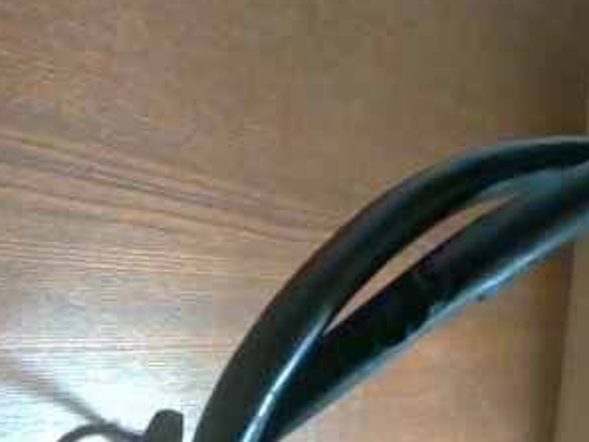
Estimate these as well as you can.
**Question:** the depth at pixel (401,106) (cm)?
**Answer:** Roughly 54.1 cm

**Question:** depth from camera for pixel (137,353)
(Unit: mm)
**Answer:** Roughly 354 mm

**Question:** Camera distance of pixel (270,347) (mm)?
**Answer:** Roughly 82 mm

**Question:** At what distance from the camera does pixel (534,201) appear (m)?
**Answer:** Roughly 0.090 m

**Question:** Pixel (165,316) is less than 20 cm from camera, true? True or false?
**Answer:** False

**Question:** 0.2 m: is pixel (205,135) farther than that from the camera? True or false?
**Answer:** True

